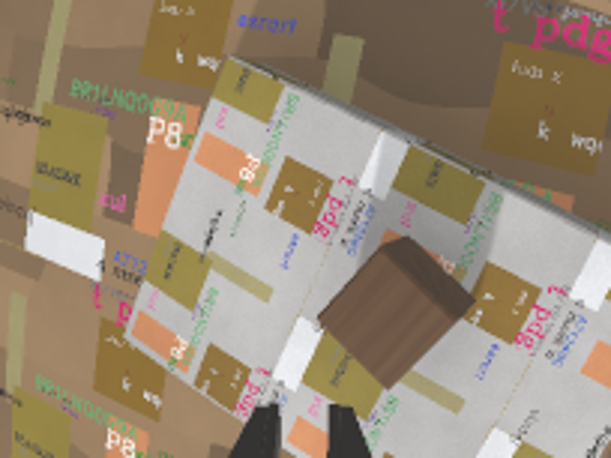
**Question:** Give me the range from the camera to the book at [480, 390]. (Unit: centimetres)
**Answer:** Roughly 21.2 cm from the viewpoint.

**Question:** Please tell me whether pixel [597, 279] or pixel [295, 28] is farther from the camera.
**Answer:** Pixel [295, 28] is more distant.

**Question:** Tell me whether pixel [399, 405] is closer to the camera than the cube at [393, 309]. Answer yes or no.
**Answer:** No

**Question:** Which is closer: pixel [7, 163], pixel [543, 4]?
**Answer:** It's pixel [543, 4].

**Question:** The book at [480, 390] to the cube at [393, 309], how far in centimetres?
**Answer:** They're about 4.9 cm apart.

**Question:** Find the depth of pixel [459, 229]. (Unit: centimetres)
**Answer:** It's 21.1 cm away.

